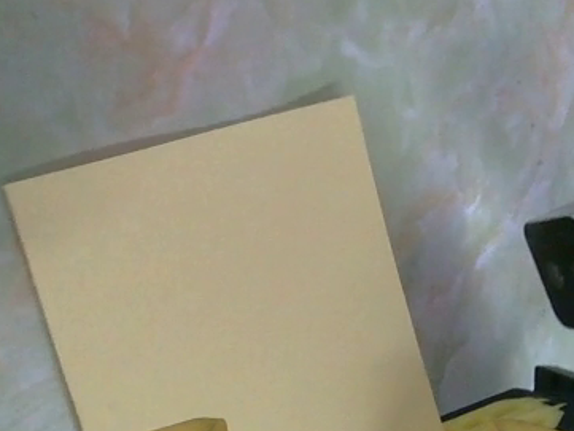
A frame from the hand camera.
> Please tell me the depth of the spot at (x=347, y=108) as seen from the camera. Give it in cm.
Roughly 18.9 centimeters.
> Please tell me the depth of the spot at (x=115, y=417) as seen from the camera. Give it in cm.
Roughly 14.5 centimeters.
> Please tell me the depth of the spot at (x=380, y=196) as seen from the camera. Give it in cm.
Roughly 20.2 centimeters.
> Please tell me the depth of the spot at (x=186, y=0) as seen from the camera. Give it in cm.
Roughly 14.9 centimeters.
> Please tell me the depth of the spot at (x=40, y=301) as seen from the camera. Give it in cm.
Roughly 13.2 centimeters.
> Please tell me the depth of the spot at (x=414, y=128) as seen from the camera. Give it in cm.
Roughly 21.2 centimeters.
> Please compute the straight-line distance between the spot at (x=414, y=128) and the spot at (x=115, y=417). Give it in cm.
Roughly 13.0 centimeters.
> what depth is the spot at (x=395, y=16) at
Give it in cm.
Roughly 20.1 centimeters.
